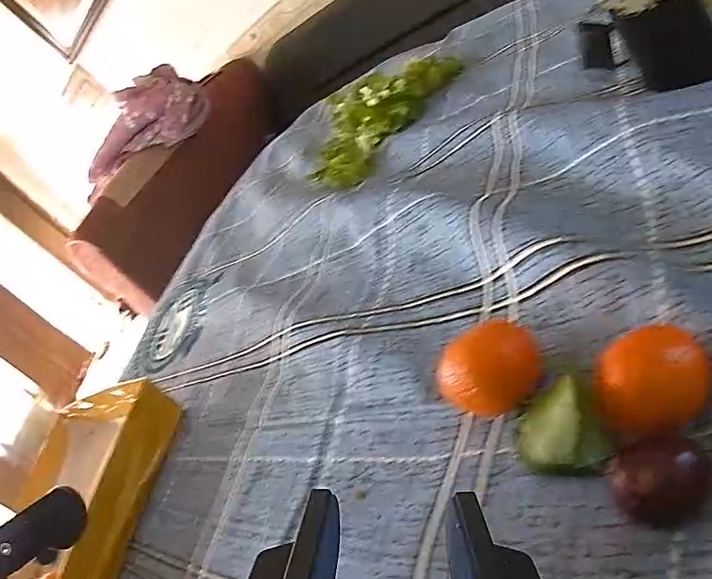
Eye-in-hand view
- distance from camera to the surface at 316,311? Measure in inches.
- 12.9in
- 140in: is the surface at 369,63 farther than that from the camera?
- no
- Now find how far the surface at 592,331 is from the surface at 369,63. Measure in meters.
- 1.526m
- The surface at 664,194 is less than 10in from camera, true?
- yes
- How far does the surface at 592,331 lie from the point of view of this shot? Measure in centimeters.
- 17.0cm
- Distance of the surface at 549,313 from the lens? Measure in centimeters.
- 19.2cm
